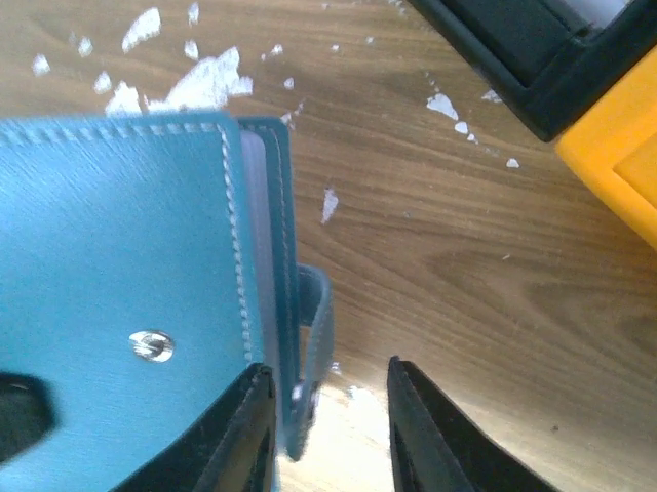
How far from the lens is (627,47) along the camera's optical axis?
9.2 centimetres

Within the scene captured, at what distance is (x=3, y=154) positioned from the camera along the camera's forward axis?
7.3 cm

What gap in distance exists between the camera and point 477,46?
121mm

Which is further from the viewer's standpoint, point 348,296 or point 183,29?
point 183,29

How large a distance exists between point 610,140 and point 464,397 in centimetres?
9.6

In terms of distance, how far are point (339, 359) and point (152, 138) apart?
11.5cm

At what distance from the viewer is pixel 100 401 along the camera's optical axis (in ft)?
0.304

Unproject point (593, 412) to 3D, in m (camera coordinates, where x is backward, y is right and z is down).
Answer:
(-0.132, 0.088, 0.055)

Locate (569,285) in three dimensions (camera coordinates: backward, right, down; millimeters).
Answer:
(-138, 83, 13)

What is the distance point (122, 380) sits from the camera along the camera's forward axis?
0.297 ft

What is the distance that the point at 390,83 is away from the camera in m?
0.163

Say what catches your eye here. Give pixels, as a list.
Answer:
- small closure strap (313, 349)

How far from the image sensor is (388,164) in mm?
161

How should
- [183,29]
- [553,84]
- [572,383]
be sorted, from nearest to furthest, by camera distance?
[553,84] → [572,383] → [183,29]

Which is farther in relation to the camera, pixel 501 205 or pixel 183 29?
pixel 183 29

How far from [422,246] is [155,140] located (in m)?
0.106

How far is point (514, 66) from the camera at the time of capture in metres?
0.116

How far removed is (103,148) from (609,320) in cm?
15.4
